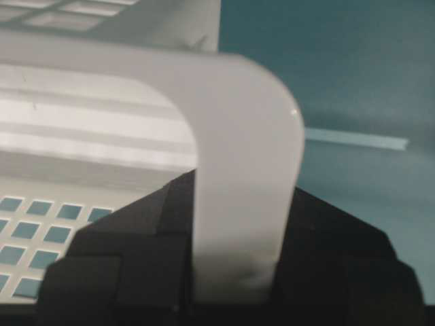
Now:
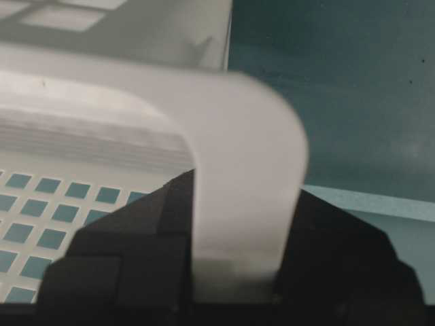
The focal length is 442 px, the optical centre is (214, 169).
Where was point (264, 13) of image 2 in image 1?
[242, 39]
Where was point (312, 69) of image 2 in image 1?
[263, 63]
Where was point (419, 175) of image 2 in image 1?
[317, 114]
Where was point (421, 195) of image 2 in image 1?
[320, 125]
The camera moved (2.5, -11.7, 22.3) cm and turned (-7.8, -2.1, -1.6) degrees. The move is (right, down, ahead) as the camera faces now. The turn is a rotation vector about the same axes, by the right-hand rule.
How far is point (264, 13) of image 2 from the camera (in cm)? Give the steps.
In image 1: (242, 39)
Lens distortion: small
Without the rotation = (242, 39) rotated by (7.8, 2.1, 1.6) degrees = (265, -29)
Shift in y = -29 - 13 = -42 px
Pixels from centre = -29 - 169 = -198 px
Depth = (focal length * move down - pixels from centre * move ahead) / shift = (442 * (-11.7) - (-198) * 22.3) / (-42) = (-5171.4 - (-4415.4)) / (-42) = -756 / (-42) = 18.0 cm
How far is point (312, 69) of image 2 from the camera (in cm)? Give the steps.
In image 1: (263, 63)
Lens distortion: small
Without the rotation = (263, 63) rotated by (7.8, 2.1, 1.6) degrees = (286, -2)
Shift in y = -2 - 69 = -71 px
Pixels from centre = -2 - 169 = -171 px
Depth = (focal length * move down - pixels from centre * move ahead) / shift = (442 * (-11.7) - (-171) * 22.3) / (-71) = (-5171.4 - (-3813.3)) / (-71) = -1358.1 / (-71) = 19.1 cm
